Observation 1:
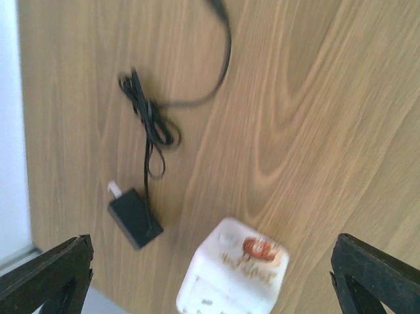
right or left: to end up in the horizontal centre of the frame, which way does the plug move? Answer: right
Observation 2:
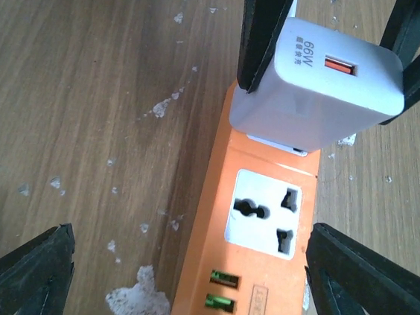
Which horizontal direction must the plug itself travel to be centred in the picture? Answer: left
